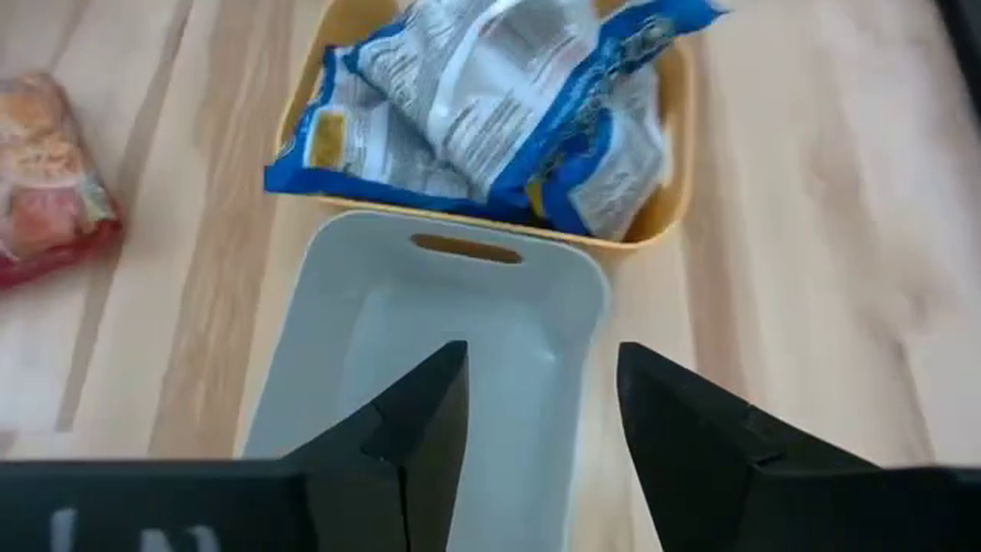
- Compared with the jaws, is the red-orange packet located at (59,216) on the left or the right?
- left
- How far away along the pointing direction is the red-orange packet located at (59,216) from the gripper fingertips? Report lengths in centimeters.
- 19.1 cm
